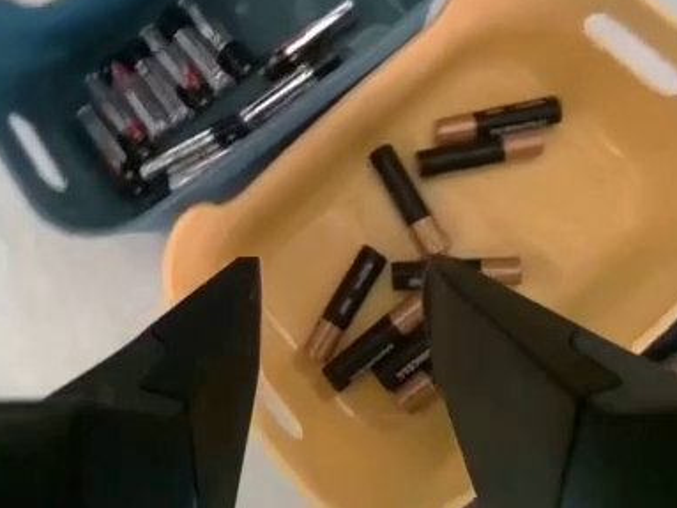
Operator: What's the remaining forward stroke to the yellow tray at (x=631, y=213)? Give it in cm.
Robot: 8.1
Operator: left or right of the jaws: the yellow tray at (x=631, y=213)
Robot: right
